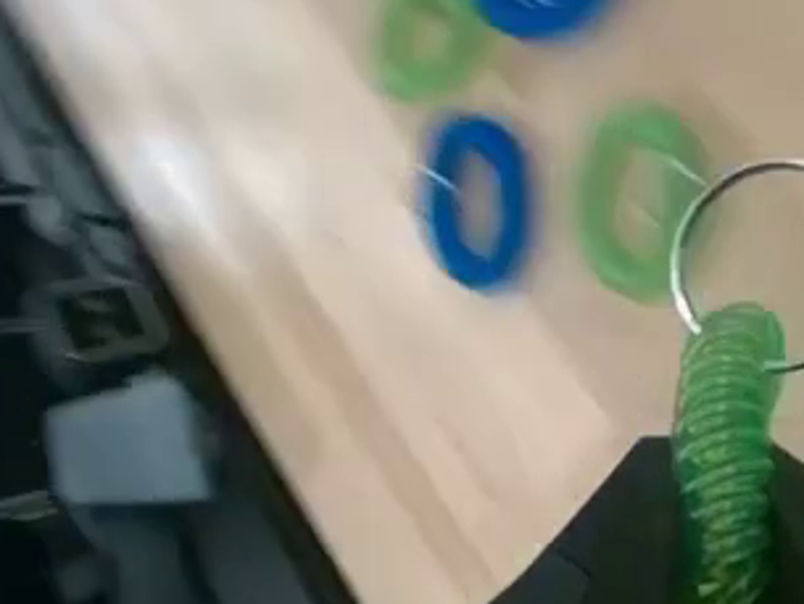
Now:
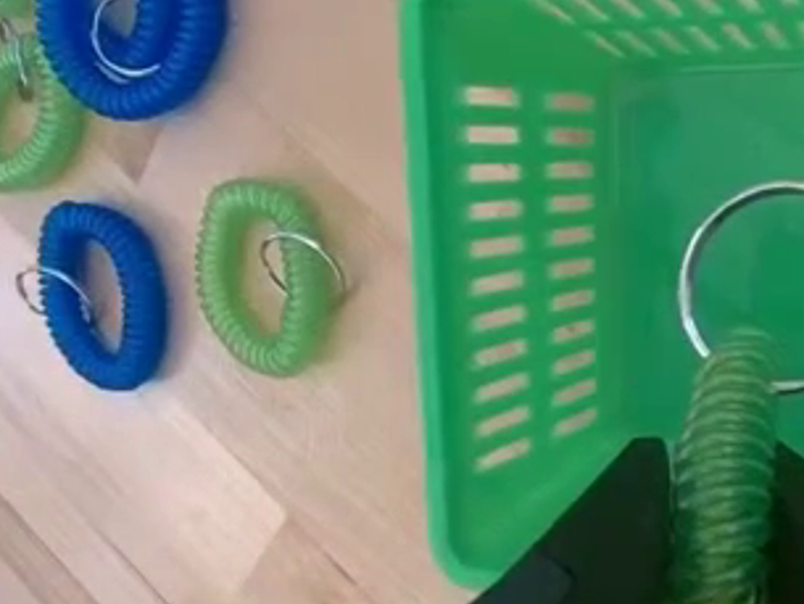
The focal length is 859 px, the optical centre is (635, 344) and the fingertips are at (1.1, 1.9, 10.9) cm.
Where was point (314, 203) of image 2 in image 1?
[695, 137]
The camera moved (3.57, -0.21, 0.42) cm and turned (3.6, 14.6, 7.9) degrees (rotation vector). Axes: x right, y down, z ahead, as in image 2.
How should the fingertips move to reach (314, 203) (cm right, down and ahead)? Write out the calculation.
In image 1: (695, 137)
Lens distortion: small
With the camera's turn undone = (695, 137) rotated by (-3.6, -14.6, -7.9) degrees = (450, 199)
Parallax in x = 450 - 314 = 136 px
Pixels from centre = 450 - 635 = -185 px
Depth = (focal length · move right - pixels from centre · move ahead) / parallax = (859 · 3.57 - (-185) · 0.42) / 136 = (3066.63 - (-77.7)) / 136 = 3144.33 / 136 = 23.1 cm
Right of the camera = (x - centre x) · depth / focal length = (314 - 635) · 23.1 / 859 = -8.6 cm
Down from the camera = (y - centre y) · depth / focal length = (203 - 344) · 23.1 / 859 = -3.8 cm
From the fingertips = (right, down, depth) - fingertips = (-8.6, -3.8, 23.1) - (1.1, 1.9, 10.9) = (-9.7, -5.7, 12.2) cm
Between the fingers? no
